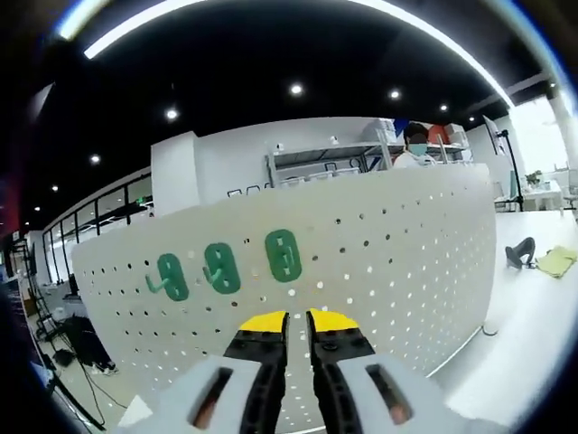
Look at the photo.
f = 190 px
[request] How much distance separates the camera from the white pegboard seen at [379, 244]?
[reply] ~6.8 in
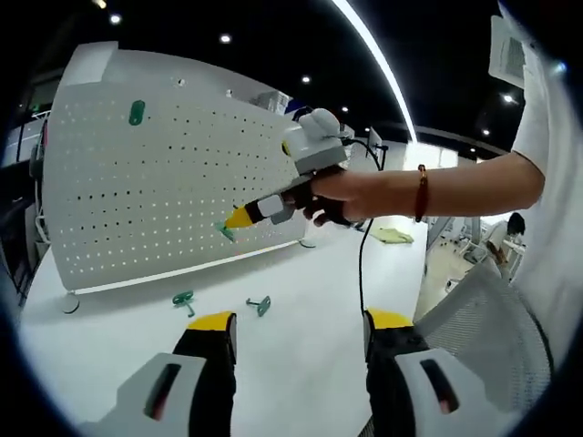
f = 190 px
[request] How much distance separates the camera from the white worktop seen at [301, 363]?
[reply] ~8.3 in
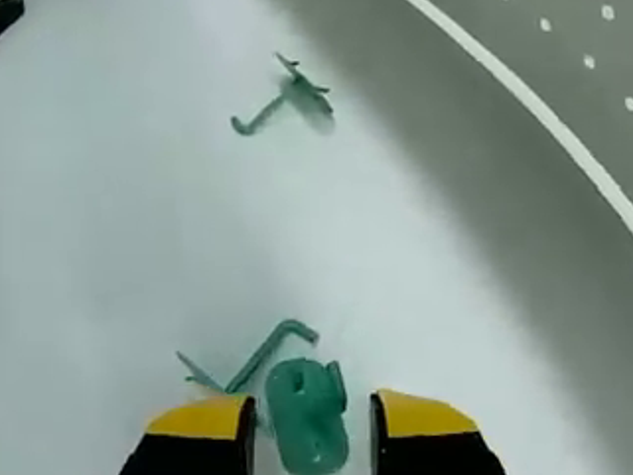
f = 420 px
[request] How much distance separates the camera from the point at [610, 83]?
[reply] ~4.9 in
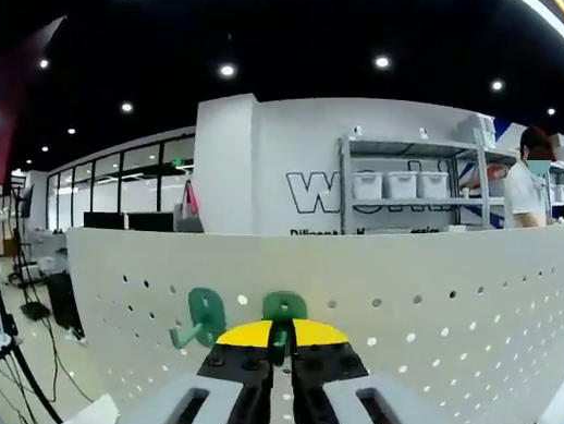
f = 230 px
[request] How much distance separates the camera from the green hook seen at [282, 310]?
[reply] ~4.9 in
